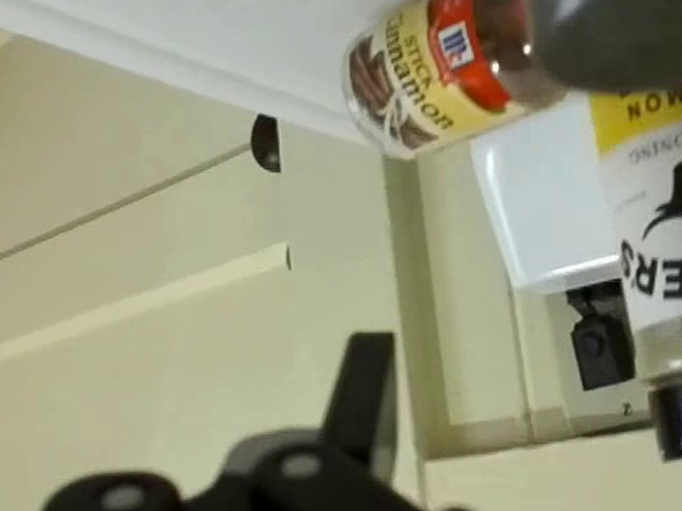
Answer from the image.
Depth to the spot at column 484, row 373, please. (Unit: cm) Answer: 56.8 cm, roughly.
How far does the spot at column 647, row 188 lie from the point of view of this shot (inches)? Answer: 11.0 in.
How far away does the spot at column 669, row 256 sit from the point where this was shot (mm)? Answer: Roughly 273 mm from the viewpoint.
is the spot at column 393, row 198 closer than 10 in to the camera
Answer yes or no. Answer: No.
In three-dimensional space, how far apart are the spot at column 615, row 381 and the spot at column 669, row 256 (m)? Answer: About 0.226 m, straight-line.
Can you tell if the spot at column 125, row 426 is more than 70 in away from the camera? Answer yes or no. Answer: No.
